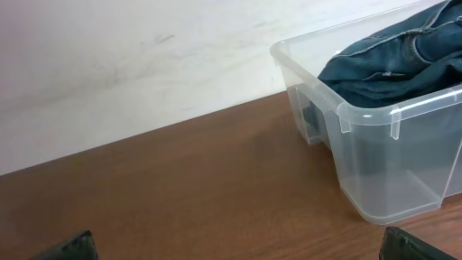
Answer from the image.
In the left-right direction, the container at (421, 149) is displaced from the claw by 14.9 cm to the right.
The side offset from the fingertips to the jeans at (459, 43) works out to 16.7 cm to the right.
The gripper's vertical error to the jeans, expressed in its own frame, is 4.1 cm up.
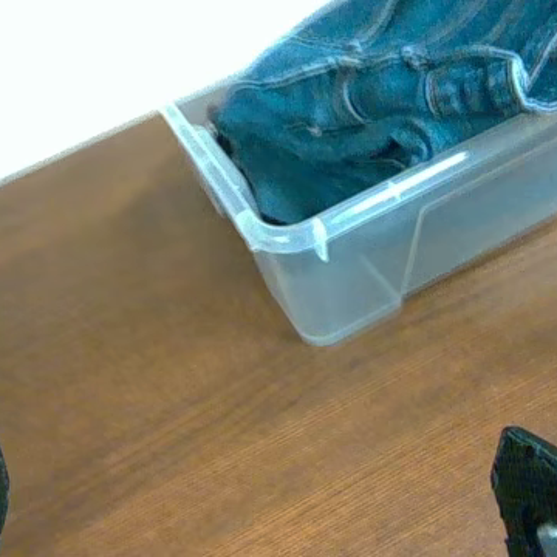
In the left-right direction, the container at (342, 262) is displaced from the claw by 5.0 cm to the right.
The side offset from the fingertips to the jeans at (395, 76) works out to 7.2 cm to the right.
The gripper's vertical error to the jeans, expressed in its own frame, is 5.3 cm up.
